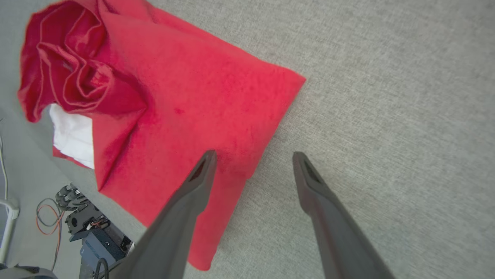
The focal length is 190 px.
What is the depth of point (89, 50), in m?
0.14
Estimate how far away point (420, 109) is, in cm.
11.3
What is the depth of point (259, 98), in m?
0.12
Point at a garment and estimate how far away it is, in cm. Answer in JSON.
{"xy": [122, 80], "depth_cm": 12.5}
